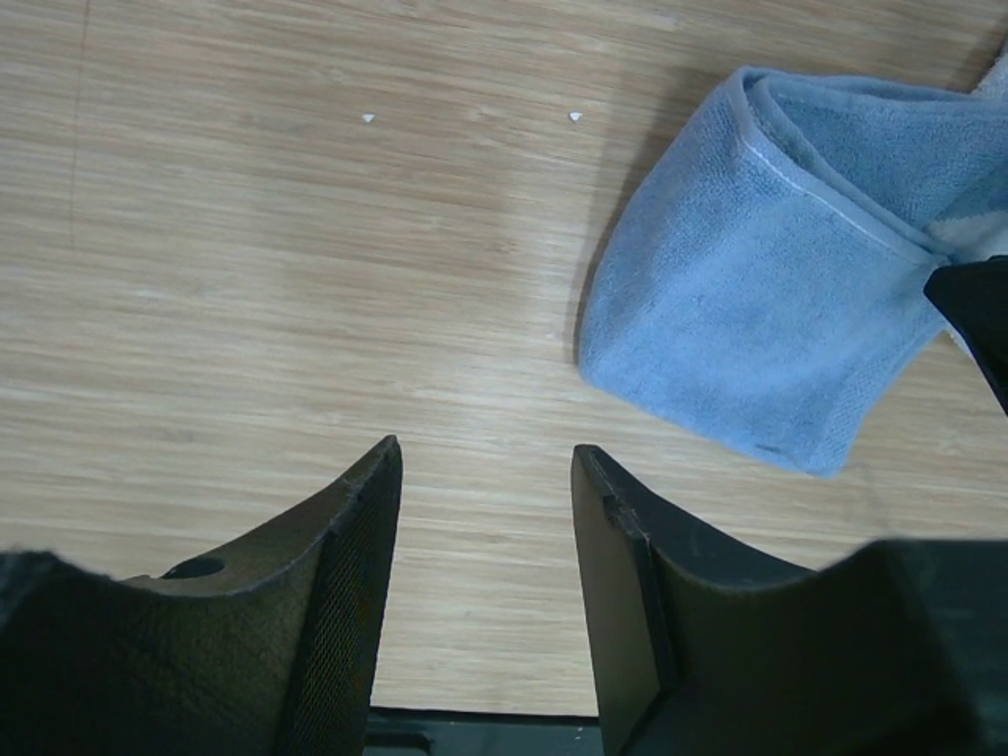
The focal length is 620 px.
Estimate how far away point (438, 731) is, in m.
0.347
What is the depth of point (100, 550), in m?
0.291
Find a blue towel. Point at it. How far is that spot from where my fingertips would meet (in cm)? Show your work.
Where the fingertips would meet: pixel (491, 457), depth ≈ 14.9 cm
Blue towel: pixel (758, 307), depth ≈ 24.3 cm
Forward = object depth − fingertip depth = 24.3 − 14.9 = 9.4 cm
Right of the fingertips ≈ 10.3 cm
Down from the fingertips ≈ -4.7 cm
Straight-line distance = √(forward² + right² + down²) = √(9.4² + 10.3² + (-4.7)²) = 14.7 cm
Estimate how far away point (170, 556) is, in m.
0.296
